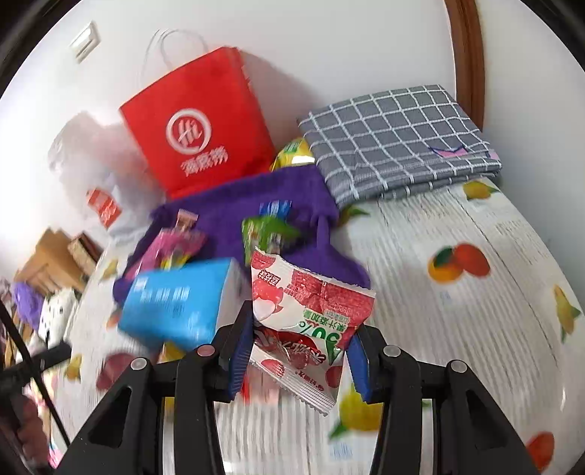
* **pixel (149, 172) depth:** 42.7 cm
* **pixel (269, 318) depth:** 9.7 cm
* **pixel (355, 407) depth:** 14.5 cm
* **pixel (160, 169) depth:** 39.1 cm
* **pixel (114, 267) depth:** 40.6 cm
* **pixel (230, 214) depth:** 38.5 cm
